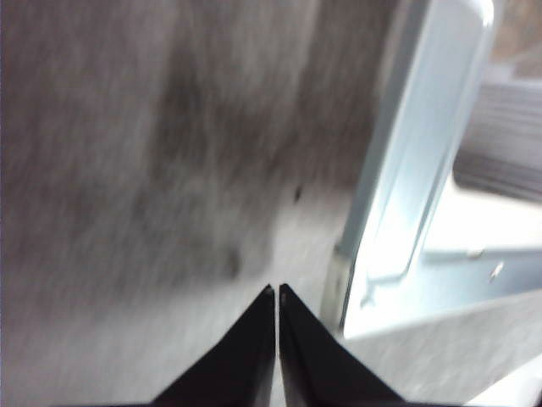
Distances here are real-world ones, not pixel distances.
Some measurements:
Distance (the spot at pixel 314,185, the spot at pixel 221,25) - 6 cm
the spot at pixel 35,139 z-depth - 8 cm
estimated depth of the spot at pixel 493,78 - 18 cm
